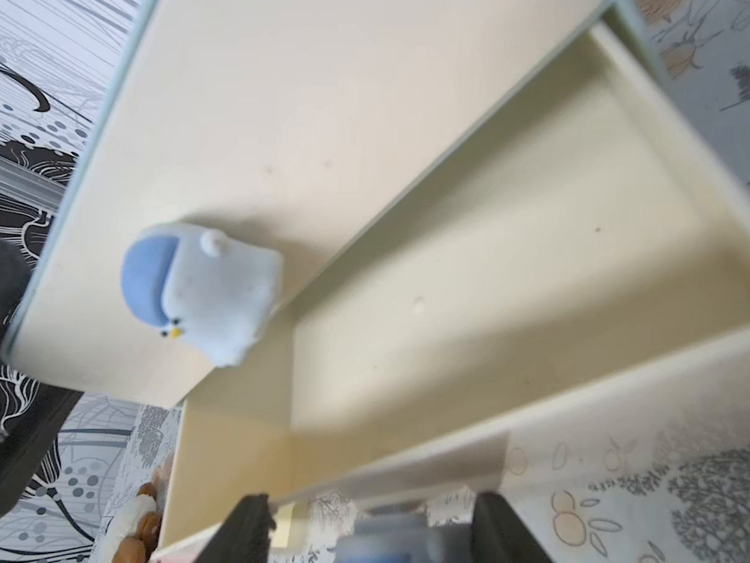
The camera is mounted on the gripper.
Prompt: How far across, left or right, is the bottom drawer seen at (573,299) from the jaws? Reply in plain English.
Response: 52 mm to the right.

Prompt: Along the line the hand is pointing, how far ahead of the fingertips does the bottom drawer lie? Reply in plain English.
Response: Close to 33 mm.

